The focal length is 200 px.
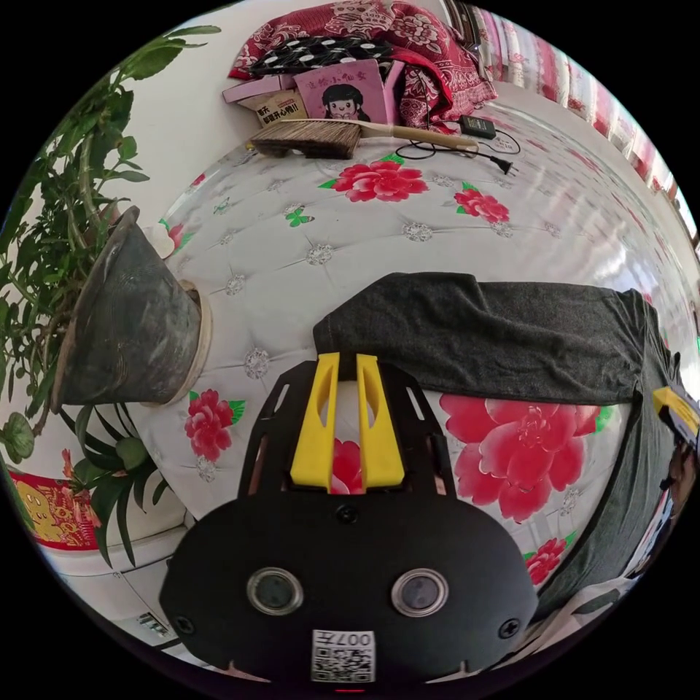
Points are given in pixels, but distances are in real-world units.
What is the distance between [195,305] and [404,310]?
9.47 inches

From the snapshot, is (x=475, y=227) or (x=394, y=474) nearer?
(x=394, y=474)

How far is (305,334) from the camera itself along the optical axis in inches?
7.69

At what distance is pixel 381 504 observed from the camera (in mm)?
48

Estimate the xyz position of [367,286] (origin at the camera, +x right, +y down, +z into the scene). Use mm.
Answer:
(15, -67, 192)

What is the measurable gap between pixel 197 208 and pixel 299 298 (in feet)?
1.638

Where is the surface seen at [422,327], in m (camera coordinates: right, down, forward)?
(0.062, -0.025, 0.171)

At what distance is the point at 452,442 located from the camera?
0.474 feet

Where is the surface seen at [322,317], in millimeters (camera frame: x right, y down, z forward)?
(-28, -37, 195)

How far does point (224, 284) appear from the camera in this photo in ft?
0.791

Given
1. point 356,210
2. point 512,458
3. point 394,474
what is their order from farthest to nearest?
point 356,210, point 512,458, point 394,474

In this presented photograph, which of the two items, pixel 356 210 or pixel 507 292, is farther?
pixel 356 210

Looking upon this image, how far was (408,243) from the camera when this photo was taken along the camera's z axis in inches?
7.80

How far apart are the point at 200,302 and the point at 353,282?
187mm

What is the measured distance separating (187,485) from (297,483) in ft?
0.838

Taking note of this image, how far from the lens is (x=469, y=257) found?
0.182 metres

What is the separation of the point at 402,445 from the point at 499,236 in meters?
0.263

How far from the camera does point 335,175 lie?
0.262 m

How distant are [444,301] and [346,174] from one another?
0.279 m

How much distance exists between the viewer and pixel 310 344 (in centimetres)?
19.1

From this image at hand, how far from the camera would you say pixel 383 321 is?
0.179 metres

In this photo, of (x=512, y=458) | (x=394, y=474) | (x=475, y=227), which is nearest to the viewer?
(x=394, y=474)

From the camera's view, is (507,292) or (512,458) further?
(507,292)
